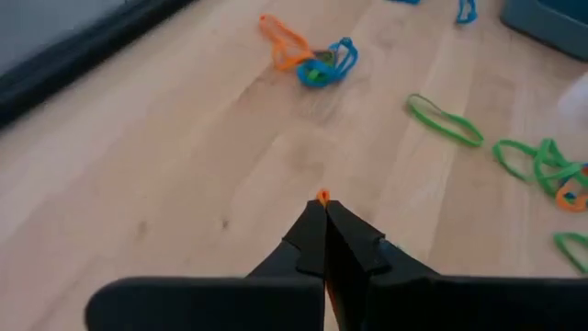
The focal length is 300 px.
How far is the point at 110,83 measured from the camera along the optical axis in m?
0.241

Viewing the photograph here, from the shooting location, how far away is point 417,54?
1.079ft

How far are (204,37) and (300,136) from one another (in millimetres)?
144

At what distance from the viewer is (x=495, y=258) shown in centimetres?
21.5

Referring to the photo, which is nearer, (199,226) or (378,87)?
(199,226)

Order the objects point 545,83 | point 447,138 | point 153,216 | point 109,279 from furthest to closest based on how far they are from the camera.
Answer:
1. point 545,83
2. point 447,138
3. point 153,216
4. point 109,279

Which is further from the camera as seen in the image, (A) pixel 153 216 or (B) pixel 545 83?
(B) pixel 545 83

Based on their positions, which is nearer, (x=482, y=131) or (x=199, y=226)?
(x=199, y=226)

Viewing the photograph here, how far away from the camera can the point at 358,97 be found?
279 millimetres

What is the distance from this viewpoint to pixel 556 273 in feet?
0.711

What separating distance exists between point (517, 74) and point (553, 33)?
0.311 ft

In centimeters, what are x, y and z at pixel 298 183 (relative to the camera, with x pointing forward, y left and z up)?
(22.1, -0.1, -1.1)

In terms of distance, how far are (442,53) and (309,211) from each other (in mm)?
326

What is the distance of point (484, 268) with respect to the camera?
21.0 centimetres

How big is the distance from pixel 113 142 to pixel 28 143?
0.054m

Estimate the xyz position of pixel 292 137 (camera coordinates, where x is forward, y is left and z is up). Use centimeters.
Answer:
(24.2, 0.3, 2.5)

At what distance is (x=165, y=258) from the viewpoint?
18.0 cm

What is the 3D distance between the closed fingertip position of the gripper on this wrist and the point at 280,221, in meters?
0.098

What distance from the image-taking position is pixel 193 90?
25.1 cm

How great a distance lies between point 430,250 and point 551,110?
23.9cm

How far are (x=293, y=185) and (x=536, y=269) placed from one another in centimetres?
18.8

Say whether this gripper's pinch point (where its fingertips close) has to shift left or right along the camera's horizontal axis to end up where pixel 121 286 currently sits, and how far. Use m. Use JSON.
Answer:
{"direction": "left", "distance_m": 0.031}

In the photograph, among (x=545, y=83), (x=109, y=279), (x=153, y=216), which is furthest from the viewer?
(x=545, y=83)

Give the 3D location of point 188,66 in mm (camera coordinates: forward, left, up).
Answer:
(264, 96, 91)

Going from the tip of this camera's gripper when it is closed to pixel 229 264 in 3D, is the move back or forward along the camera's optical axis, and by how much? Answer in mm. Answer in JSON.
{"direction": "forward", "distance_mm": 74}

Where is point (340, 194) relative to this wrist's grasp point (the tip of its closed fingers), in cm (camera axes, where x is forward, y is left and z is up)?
(11.2, -2.3, 0.0)

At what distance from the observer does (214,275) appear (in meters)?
0.179
